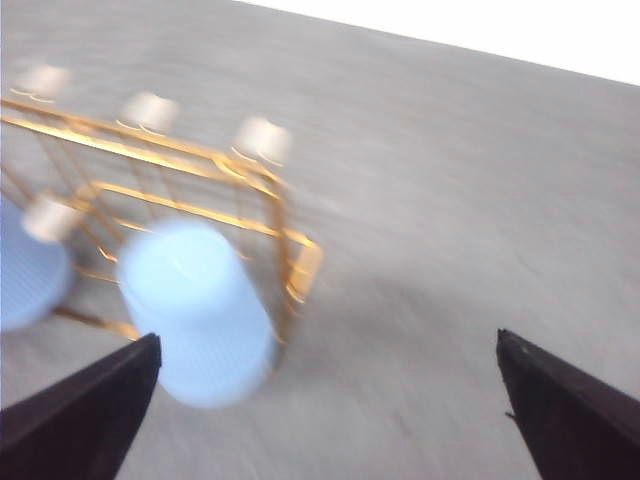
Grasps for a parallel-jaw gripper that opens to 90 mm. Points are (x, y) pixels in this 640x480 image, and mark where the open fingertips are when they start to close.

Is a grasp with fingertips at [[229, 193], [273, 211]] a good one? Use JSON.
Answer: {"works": false, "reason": "too_narrow"}

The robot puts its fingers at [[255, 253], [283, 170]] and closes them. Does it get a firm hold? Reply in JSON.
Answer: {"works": true}

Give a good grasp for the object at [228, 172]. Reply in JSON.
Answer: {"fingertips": [[251, 251], [278, 169]]}

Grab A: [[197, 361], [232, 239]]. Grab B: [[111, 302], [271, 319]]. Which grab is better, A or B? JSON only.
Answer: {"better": "B", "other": "blocked"}

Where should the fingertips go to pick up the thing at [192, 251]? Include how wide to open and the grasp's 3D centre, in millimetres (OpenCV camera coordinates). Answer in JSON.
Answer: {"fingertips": [[130, 339], [254, 269]], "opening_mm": 73, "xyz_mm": [-73, 35, 247]}

